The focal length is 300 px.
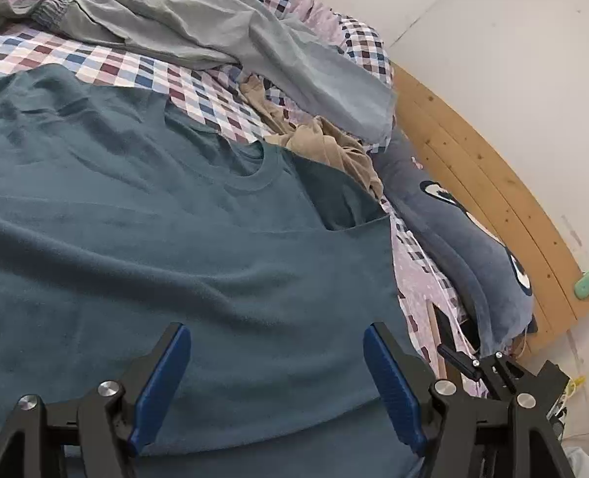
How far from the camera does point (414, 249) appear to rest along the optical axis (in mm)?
695

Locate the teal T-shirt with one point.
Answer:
(133, 252)

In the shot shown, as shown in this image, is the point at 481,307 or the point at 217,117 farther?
the point at 481,307

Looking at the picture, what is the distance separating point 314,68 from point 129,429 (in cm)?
80.1

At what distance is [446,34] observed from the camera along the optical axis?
112.4 cm

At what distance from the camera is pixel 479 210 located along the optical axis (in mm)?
934

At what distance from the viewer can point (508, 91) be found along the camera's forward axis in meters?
0.913

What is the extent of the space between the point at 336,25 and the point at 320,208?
76.2cm

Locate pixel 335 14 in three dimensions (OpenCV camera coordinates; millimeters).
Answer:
(154, -763, 813)

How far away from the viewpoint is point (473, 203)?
0.954 metres

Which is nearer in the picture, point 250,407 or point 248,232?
point 250,407

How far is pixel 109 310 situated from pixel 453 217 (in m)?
0.807

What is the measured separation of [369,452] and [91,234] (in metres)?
0.229

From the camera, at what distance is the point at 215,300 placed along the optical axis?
0.156 m

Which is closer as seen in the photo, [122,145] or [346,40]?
[122,145]

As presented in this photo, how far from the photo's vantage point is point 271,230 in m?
0.286

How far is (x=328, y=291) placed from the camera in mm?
265

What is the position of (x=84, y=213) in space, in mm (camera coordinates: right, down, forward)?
(-105, -14, 125)
